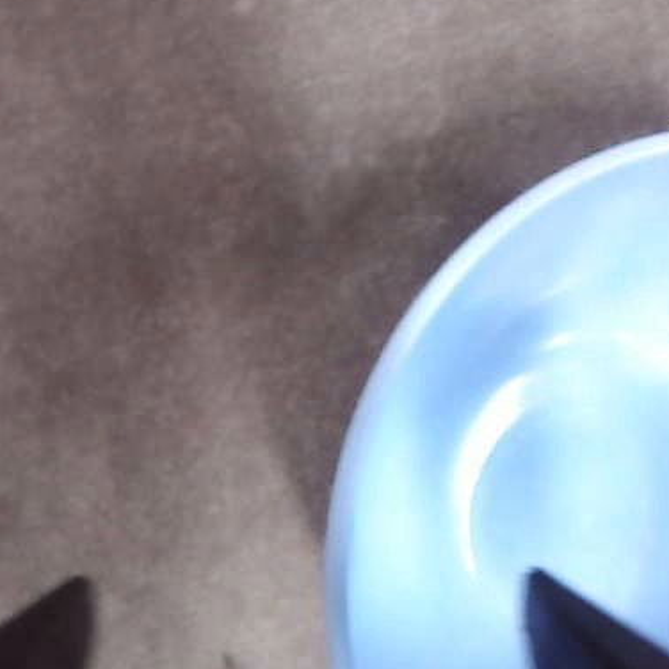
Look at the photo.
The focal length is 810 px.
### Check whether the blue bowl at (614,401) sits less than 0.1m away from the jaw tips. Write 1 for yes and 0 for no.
1

